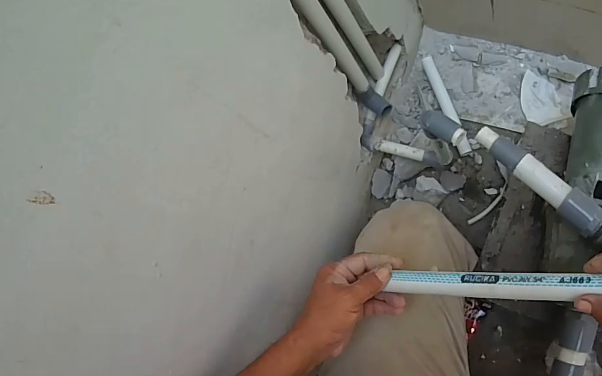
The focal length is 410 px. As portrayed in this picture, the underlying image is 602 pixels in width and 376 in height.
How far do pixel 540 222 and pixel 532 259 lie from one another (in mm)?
64

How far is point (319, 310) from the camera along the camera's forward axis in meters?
0.419

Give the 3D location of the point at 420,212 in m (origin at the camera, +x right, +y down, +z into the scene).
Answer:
(0.183, 0.037, 0.601)

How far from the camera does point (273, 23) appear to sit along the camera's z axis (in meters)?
0.426

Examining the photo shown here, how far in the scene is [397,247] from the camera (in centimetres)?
56.5

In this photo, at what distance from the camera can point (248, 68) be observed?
16.45 inches

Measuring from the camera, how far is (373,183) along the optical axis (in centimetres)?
80.3

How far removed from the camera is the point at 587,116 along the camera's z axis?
0.463 m

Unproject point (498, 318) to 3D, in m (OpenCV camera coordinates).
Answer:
(0.363, 0.247, 0.664)

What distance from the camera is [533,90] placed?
0.694 metres

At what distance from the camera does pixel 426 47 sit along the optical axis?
0.832 m

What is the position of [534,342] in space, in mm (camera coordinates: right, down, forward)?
(421, 287, 617)

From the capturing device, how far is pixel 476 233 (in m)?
0.712

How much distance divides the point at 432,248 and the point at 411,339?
14.3 cm
